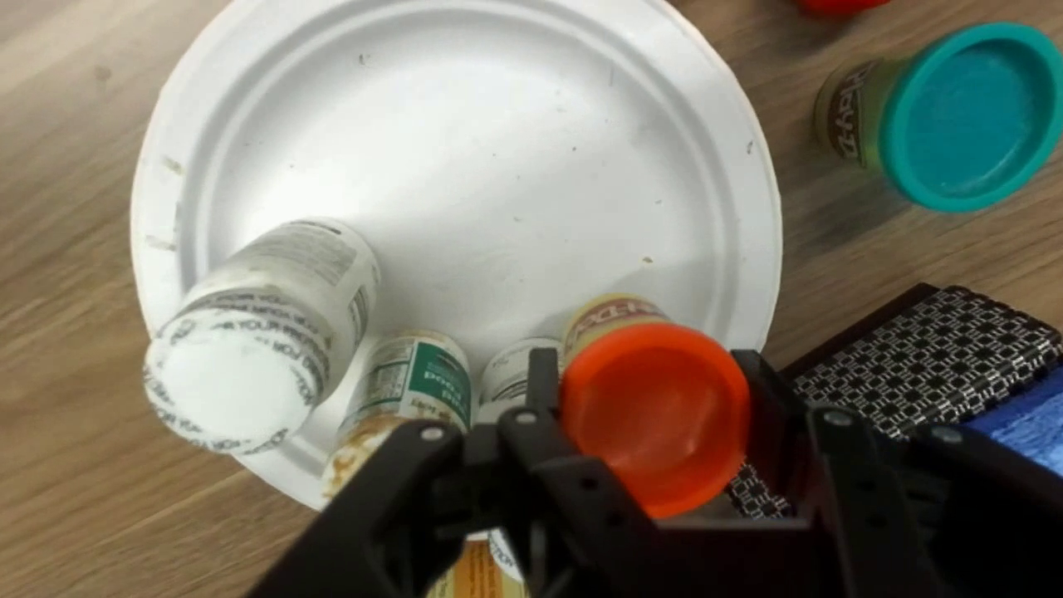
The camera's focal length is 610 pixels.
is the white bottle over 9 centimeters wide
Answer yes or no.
No
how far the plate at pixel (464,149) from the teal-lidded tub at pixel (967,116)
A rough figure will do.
They're about 15 centimeters apart.
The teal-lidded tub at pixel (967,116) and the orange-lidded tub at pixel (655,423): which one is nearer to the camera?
The nearer one is the orange-lidded tub.
